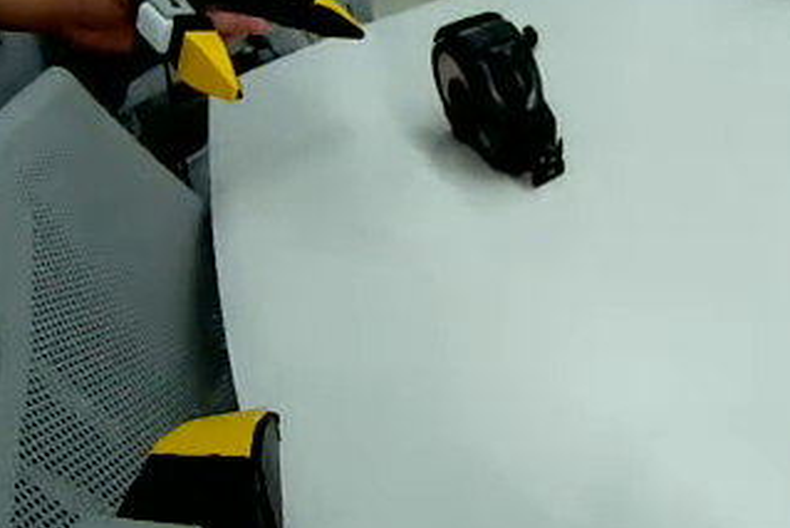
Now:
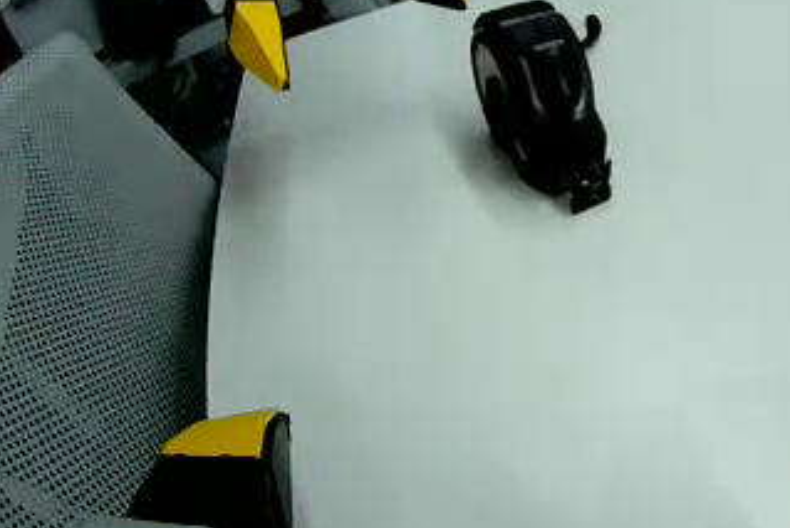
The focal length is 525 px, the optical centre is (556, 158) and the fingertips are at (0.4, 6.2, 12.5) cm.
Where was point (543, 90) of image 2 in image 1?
[501, 85]
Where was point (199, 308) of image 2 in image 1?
[206, 313]
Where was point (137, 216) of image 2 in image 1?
[137, 232]
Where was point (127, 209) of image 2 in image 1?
[128, 226]
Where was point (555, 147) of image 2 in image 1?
[514, 134]
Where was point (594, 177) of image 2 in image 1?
[549, 154]
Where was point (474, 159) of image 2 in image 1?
[440, 153]
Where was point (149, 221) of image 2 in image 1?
[149, 237]
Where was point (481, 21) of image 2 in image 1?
[441, 33]
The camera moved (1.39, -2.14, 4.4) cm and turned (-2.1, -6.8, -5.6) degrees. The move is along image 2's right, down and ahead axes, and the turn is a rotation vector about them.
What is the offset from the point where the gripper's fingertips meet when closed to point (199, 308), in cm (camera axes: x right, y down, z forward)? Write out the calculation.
In image 1: (206, 313)
Lens distortion: significant, but it mostly cancels in the depth
Without the rotation = (206, 313) rotated by (2.1, 6.8, 5.6) degrees = (281, 253)
Disparity in x = 281 - 199 = 82 px
Pixels from centre = 281 - 556 = -275 px
Depth = (focal length × move right - pixels from centre × move ahead) / disparity = (525 × 1.39 - (-275) × 4.4) / 82 = (729.75 - (-1210)) / 82 = 1939.75 / 82 = 23.7 cm
Right of the camera ≈ -20.1 cm
Down from the camera ≈ 8.4 cm
Offset = (right, down, depth) - fingertips = (-20.1, 8.4, 23.7) - (0.4, 6.2, 12.5) = (-20.5, 2.2, 11.2) cm
Would closing now pinch that exact spot? no
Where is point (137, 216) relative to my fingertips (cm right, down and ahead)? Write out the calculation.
In image 1: (137, 232)
Lens distortion: significant, but it mostly cancels in the depth
Without the rotation = (137, 232) rotated by (2.1, 6.8, 5.6) degrees = (228, 172)
Disparity in x = 228 - 137 = 91 px
Pixels from centre = 228 - 556 = -328 px
Depth = (focal length × move right - pixels from centre × move ahead) / disparity = (525 × 1.39 - (-328) × 4.4) / 91 = (729.75 - (-1443.2)) / 91 = 2172.95 / 91 = 23.9 cm
Right of the camera ≈ -25.1 cm
Down from the camera ≈ 3.5 cm
Offset = (right, down, depth) - fingertips = (-25.1, 3.5, 23.9) - (0.4, 6.2, 12.5) = (-25.5, -2.7, 11.4) cm
Would closing now pinch that exact spot? no
